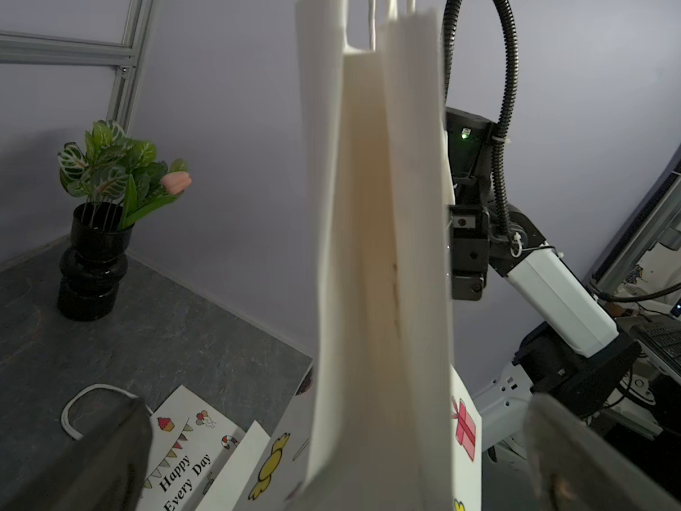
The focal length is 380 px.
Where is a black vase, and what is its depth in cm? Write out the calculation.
Pixel: (93, 260)
Endpoints: (86, 321), (101, 203)
Size in pixels = √((101 − 86)² + (321 − 203)²) = 119 px
Actual size ≈ 19.7 cm
Distance from the camera = focal length × actual size / size in pixels = 380 × 19.7 / 119 = 62.9 cm
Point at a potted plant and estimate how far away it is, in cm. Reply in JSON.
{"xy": [112, 173], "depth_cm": 61.9}
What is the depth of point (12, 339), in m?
0.59
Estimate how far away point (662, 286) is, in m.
0.68
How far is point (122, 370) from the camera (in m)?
0.62
